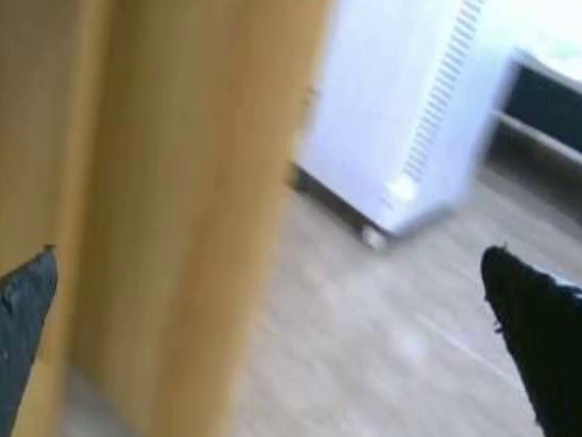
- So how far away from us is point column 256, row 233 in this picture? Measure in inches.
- 18.9 inches.
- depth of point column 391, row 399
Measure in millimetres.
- 861 millimetres.
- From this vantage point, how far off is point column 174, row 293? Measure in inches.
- 21.3 inches.
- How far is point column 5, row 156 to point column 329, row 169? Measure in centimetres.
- 86.5 centimetres.
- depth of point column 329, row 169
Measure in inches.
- 50.1 inches.
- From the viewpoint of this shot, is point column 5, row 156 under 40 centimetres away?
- No.
